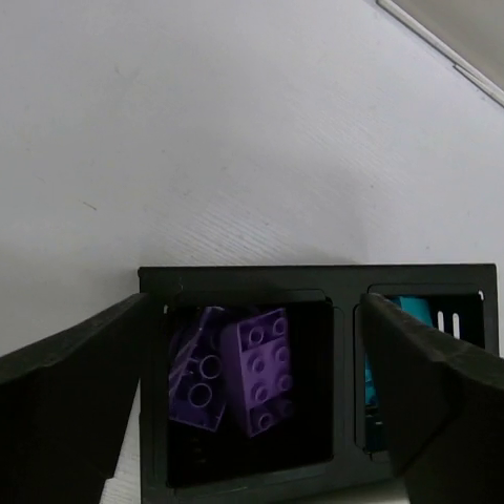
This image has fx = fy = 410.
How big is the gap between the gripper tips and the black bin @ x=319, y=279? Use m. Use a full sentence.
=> The Euclidean distance from the gripper fingertips to the black bin @ x=319, y=279 is 0.051 meters.
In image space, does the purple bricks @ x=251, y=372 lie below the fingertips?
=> Yes.
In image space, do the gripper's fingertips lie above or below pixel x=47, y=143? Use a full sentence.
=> The gripper's fingertips appear below pixel x=47, y=143 in the image.
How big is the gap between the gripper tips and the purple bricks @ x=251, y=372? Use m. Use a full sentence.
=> The Euclidean distance from the gripper fingertips to the purple bricks @ x=251, y=372 is 0.061 meters.
